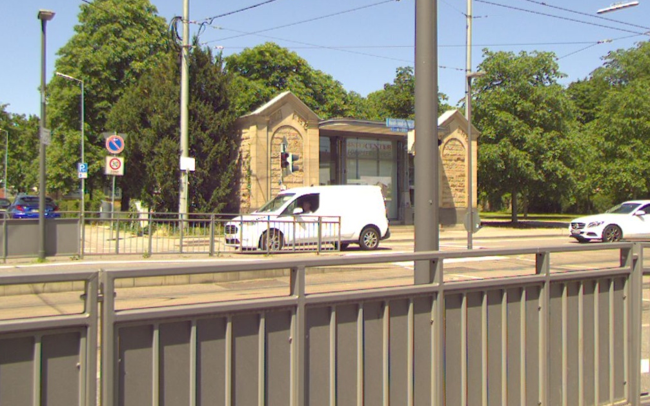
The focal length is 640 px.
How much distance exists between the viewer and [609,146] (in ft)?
148

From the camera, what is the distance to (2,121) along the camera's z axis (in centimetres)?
5634

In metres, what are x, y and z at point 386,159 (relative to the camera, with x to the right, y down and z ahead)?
(2.71, -1.90, 28.69)

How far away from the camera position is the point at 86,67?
36256 mm

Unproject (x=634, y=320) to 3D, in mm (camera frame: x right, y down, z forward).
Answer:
(3424, 1247, 7302)

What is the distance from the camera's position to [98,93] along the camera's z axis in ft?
119

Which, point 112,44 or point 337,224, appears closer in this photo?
point 337,224

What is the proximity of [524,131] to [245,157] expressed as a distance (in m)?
15.2

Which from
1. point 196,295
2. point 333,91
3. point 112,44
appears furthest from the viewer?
point 333,91

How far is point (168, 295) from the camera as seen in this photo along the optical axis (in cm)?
935

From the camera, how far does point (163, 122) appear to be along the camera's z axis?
23116 mm

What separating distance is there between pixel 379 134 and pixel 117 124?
444 inches

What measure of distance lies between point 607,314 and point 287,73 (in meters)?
38.1

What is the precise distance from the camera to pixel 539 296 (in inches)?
373

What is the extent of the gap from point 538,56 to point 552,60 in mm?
863

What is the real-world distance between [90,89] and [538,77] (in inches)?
990

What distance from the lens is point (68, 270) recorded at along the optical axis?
32.4 ft

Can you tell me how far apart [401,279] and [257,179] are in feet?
43.7

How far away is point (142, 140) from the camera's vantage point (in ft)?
75.0

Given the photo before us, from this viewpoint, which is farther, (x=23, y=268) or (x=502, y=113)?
(x=502, y=113)

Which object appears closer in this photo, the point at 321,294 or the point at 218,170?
the point at 321,294

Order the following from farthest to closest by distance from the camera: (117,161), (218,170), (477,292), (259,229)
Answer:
(218,170), (117,161), (259,229), (477,292)

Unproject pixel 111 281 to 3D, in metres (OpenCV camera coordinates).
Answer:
(-3.50, 1.23, 10.25)
